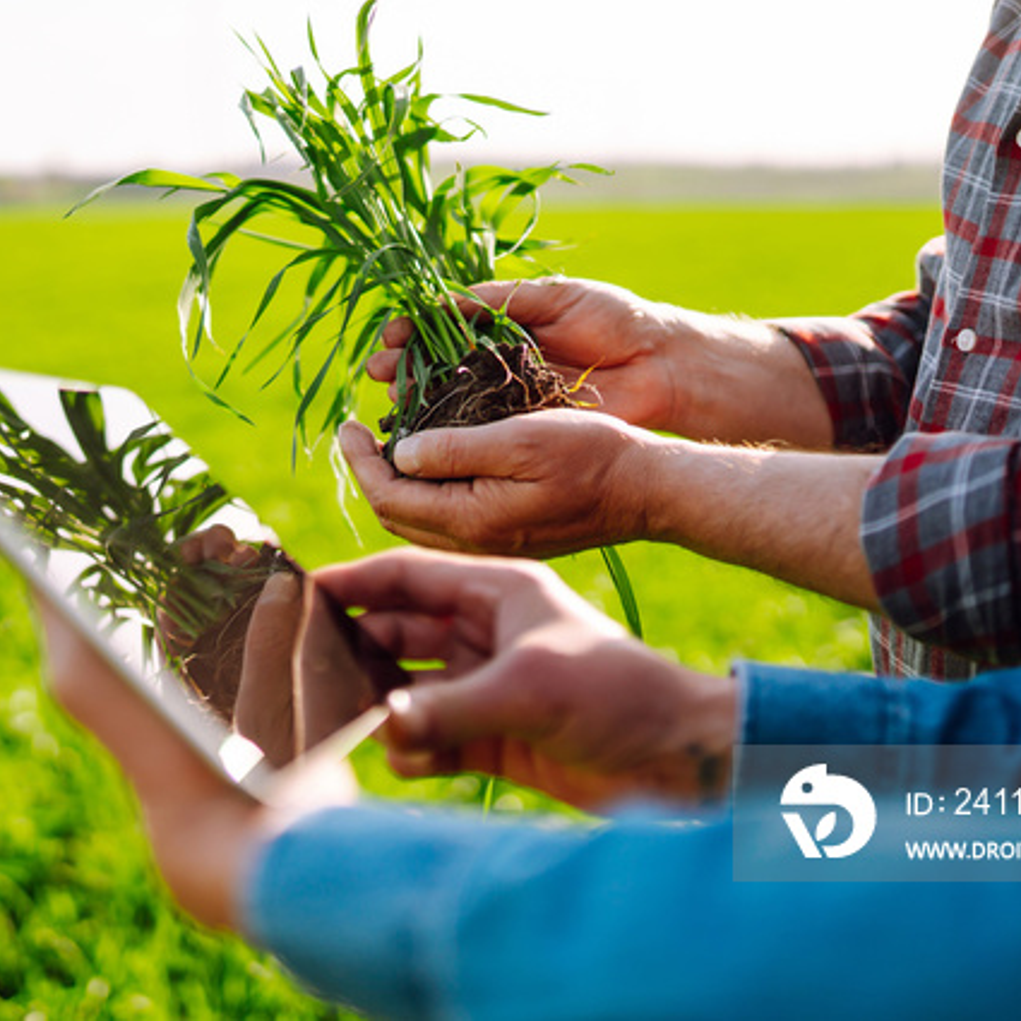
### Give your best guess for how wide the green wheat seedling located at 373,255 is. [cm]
The span of the green wheat seedling located at 373,255 from edge to edge is 18.6 cm.

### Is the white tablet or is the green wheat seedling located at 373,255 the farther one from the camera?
Comparing how far the white tablet and the green wheat seedling located at 373,255 are from the camera, the farther is the green wheat seedling.

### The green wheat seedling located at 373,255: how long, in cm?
In real life, the green wheat seedling located at 373,255 is about 30.7 cm long.

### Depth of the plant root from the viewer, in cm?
The plant root is at a depth of 65.8 cm.

